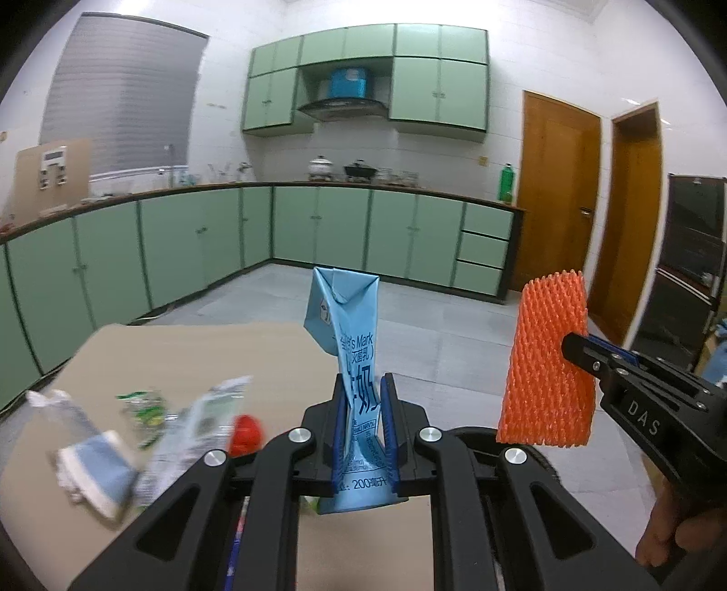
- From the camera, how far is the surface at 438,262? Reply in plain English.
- From where the picture was taken, the surface at 438,262 is about 207 cm away.
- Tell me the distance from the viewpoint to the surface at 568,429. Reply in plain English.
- The surface at 568,429 is at a depth of 13 cm.
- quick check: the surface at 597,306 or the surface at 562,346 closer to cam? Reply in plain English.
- Measured from the camera, the closer of the surface at 597,306 and the surface at 562,346 is the surface at 562,346.
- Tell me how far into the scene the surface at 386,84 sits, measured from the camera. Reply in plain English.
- The depth at the surface at 386,84 is 202 cm.
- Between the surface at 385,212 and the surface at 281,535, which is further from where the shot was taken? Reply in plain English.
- Seen from the camera, of the surface at 281,535 and the surface at 385,212 the further one is the surface at 385,212.
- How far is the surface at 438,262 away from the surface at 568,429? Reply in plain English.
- As the crow flies, the surface at 438,262 to the surface at 568,429 is 204 cm.
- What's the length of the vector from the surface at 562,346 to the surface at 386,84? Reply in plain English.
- The Euclidean distance from the surface at 562,346 to the surface at 386,84 measures 288 cm.
